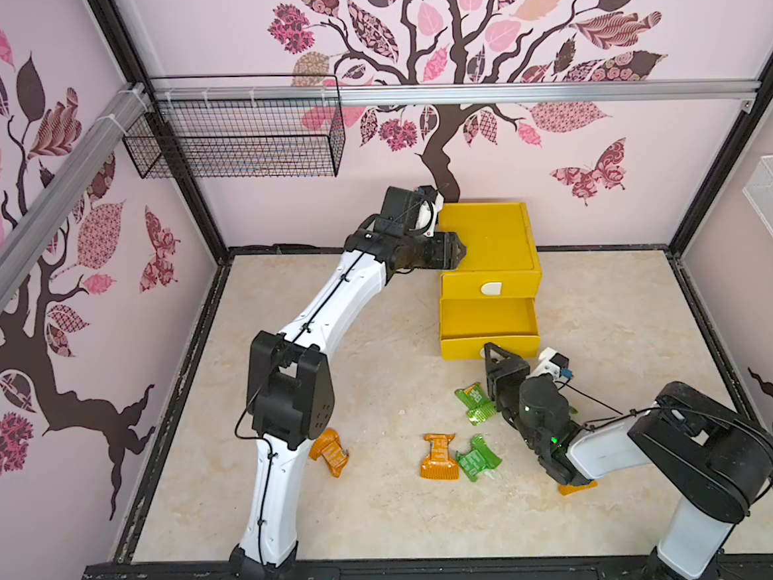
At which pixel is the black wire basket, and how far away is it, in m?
(166, 139), 0.997 m
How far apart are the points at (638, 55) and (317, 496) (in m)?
1.007
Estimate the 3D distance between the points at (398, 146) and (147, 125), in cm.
50.9
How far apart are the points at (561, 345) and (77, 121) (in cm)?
99.2
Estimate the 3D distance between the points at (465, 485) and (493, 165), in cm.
69.2
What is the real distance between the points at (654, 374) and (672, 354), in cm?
8.1
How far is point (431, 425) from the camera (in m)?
0.939
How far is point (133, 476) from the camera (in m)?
0.911
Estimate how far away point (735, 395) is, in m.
1.015
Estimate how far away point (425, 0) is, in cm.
85.1
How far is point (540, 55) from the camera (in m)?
0.915
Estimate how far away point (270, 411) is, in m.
0.582
